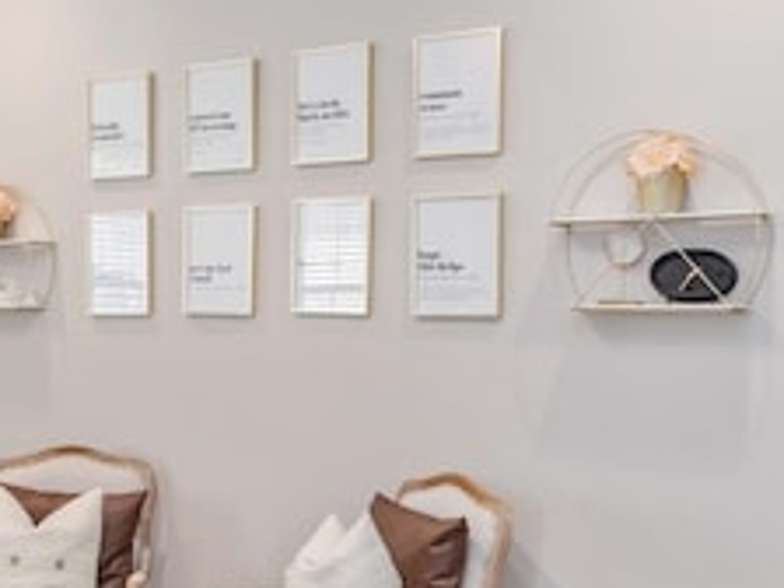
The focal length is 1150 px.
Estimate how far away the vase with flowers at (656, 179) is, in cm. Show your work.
Opposite edges: (661, 132), (661, 215)
Real span ~ 21.6 cm
Apparent span = 215 - 132 = 83 px
Depth = focal length * real span / apparent span = 1150 * 21.6 / 83 = 299.3 cm
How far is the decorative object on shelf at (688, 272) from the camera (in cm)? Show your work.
Opposite edges: (648, 276), (740, 276)
Real span ~ 23.6 cm
Apparent span = 740 - 648 = 92 px
Depth = focal length * real span / apparent span = 1150 * 23.6 / 92 = 295.0 cm
